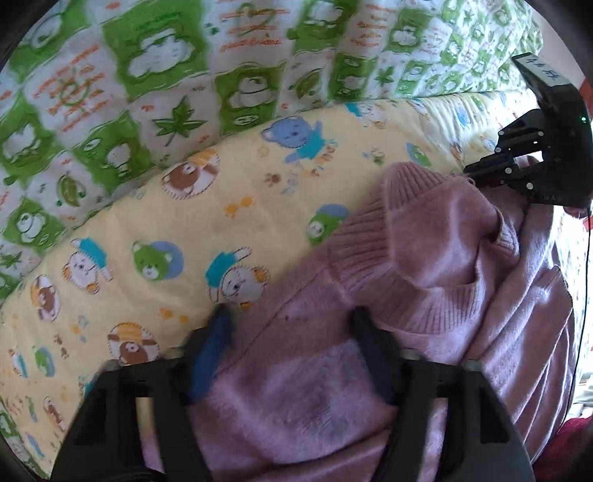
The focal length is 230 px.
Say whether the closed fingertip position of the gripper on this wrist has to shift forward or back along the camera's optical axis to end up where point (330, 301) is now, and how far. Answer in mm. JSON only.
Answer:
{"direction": "back", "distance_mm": 21}

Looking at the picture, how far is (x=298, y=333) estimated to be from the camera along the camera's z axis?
0.106m

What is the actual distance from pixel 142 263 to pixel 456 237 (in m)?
0.180

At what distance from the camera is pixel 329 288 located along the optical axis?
110 millimetres

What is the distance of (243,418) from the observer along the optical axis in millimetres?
84

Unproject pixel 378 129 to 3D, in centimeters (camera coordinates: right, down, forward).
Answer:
(6.3, -8.7, 14.1)

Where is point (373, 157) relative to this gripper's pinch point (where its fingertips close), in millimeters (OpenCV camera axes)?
(53, -94, 3)

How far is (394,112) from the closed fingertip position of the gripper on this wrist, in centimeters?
17.0

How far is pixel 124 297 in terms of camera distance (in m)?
0.098

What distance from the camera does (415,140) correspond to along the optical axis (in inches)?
5.96

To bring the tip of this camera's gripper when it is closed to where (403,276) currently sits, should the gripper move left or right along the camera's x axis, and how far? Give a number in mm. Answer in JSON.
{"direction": "right", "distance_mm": 57}

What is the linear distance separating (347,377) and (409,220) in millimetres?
88

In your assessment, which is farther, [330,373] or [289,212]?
[289,212]

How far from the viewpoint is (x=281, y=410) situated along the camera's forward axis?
8.8 cm

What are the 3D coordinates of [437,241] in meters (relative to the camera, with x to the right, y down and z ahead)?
(0.081, -0.004, 0.109)

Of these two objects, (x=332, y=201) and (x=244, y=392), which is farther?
(x=332, y=201)

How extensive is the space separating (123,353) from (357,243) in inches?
5.73

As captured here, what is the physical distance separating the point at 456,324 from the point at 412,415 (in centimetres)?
9.1

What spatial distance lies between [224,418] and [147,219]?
0.108 meters

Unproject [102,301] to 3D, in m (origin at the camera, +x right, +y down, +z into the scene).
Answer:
(-0.107, 0.029, 0.094)

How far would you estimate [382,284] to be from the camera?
0.355 ft

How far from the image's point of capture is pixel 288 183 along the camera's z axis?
11.9cm

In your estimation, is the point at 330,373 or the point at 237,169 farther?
the point at 237,169

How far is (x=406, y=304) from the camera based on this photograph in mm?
106

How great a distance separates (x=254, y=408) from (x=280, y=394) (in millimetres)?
14
